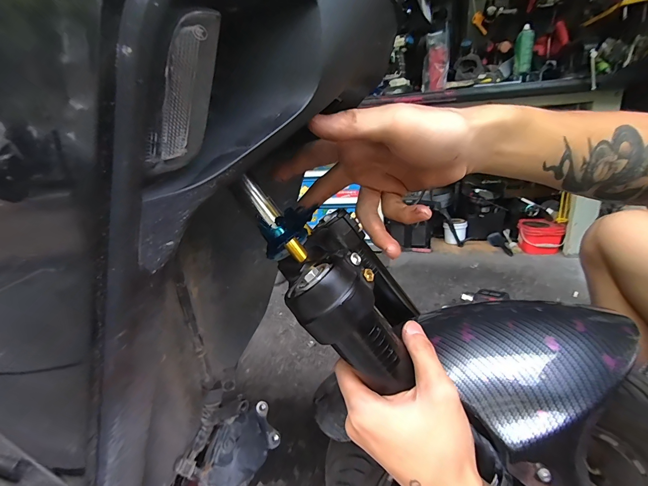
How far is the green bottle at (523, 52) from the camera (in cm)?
122.1
